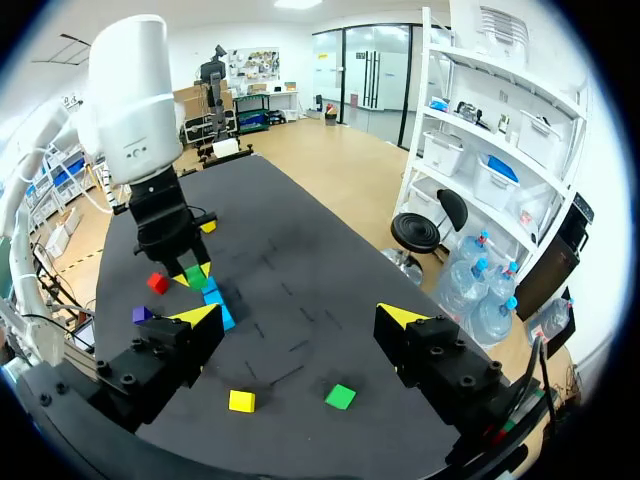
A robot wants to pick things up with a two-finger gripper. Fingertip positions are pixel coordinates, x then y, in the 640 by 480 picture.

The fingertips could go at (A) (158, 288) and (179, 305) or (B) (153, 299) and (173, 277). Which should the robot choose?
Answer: B

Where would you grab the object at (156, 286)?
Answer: [[146, 293], [171, 274]]

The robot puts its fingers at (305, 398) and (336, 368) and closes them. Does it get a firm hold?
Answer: No

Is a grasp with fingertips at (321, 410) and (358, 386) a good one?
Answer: Yes

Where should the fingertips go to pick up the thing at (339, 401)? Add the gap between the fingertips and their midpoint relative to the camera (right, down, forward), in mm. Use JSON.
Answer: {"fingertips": [[323, 389], [355, 405]], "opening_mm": 55, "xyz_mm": [47, 238, 234]}

